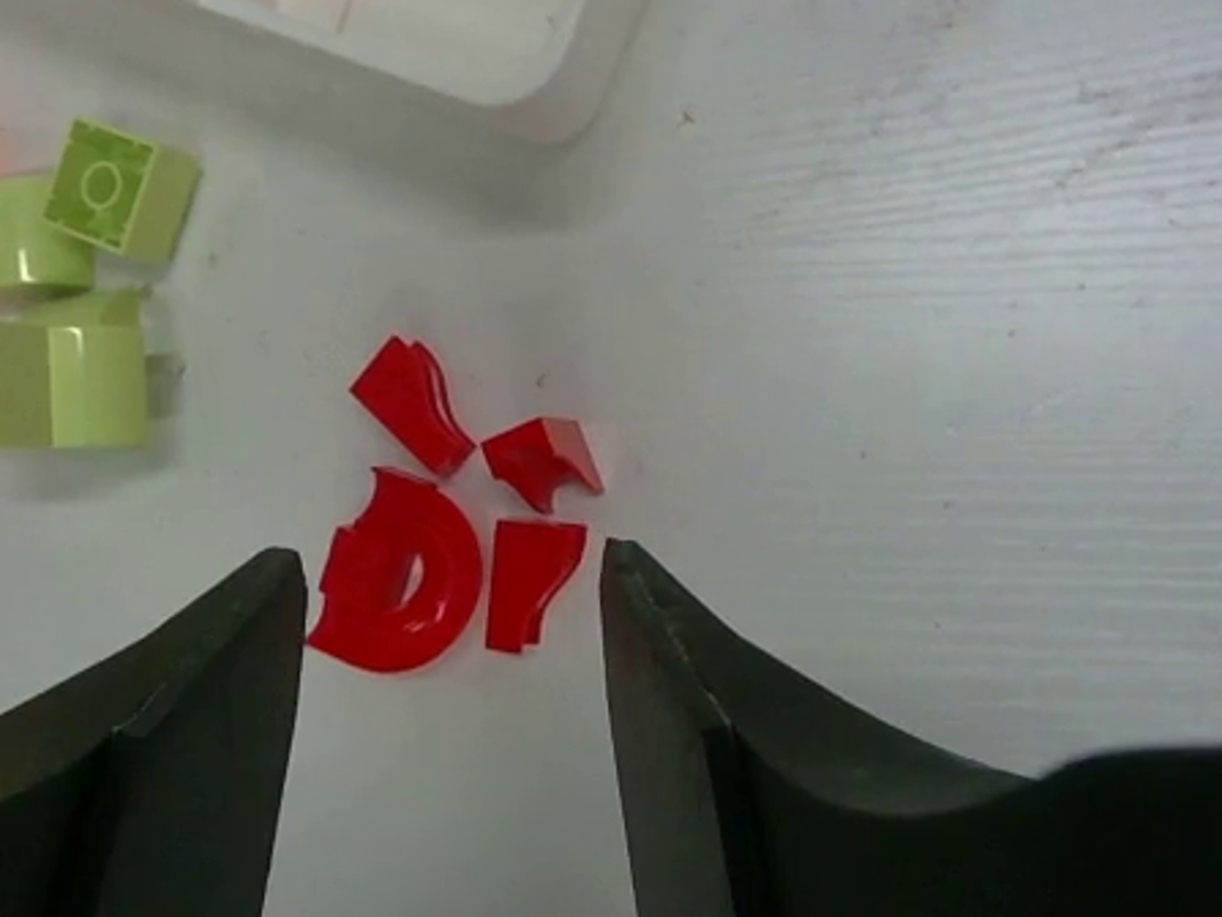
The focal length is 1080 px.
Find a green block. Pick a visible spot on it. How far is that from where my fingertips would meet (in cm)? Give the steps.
Where the fingertips would meet: pixel (450, 567), depth ≈ 14.9 cm
Green block: pixel (121, 189), depth ≈ 29.3 cm
Ahead = object depth - fingertip depth = 29.3 - 14.9 = 14.4 cm
Right of the fingertips ≈ -9.5 cm
Down from the fingertips ≈ -8.4 cm
Distance = √(ahead² + right² + down²) = √(14.4² + (-9.5)² + (-8.4)²) = 19.2 cm
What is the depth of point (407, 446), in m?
0.270
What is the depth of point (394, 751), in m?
0.284
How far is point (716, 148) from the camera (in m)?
0.260
